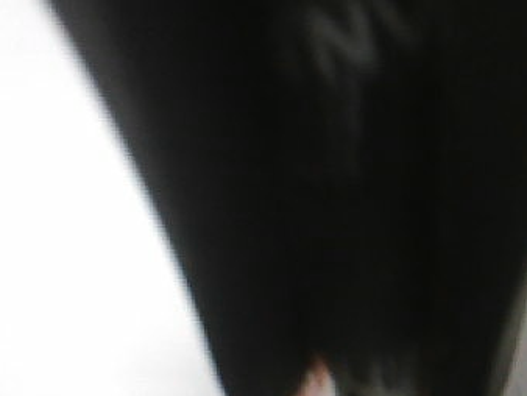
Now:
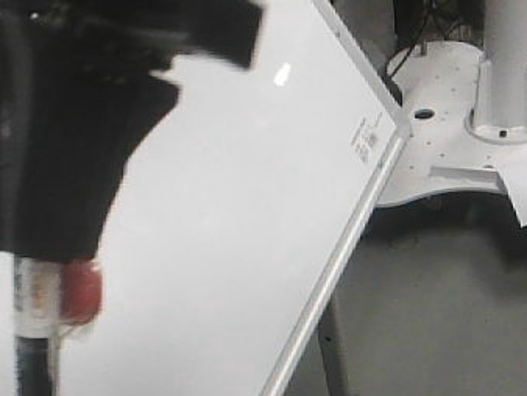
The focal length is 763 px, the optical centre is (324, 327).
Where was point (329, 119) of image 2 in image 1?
out of view
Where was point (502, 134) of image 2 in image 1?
out of view
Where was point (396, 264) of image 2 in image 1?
out of view
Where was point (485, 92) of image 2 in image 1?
out of view
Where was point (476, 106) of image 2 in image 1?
out of view
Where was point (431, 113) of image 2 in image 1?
out of view
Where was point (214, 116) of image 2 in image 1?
out of view
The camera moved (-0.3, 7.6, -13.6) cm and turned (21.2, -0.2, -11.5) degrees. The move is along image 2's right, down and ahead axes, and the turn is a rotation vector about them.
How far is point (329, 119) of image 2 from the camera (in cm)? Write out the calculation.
Same point in image 1: out of view, so can't triangulate
Depth ≈ 67.5 cm
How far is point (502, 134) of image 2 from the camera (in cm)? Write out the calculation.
Same point in image 1: out of view, so can't triangulate
Depth ≈ 200.4 cm
